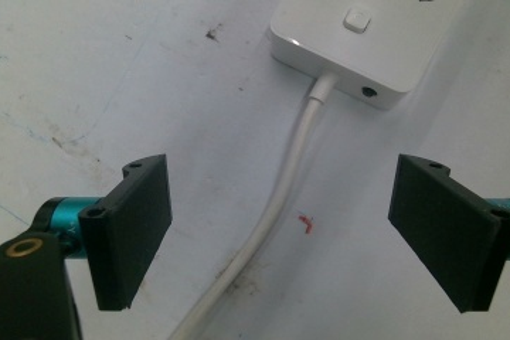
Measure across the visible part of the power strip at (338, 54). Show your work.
Real size ≈ 8.7 cm
Endpoints: (274, 54), (432, 54)
Size in the image = 432 - 274 = 158 px
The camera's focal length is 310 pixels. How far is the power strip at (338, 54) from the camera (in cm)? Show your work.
Depth = focal length * real size / size in the image = 310 * 8.7 / 158 = 17.1 cm
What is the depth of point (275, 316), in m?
0.179
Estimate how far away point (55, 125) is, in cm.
20.8
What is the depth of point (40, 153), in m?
0.207
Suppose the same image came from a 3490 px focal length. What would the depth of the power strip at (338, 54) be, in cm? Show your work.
Depth = focal length * real size / size in the image = 3490 * 8.7 / 158 = 192.2 cm
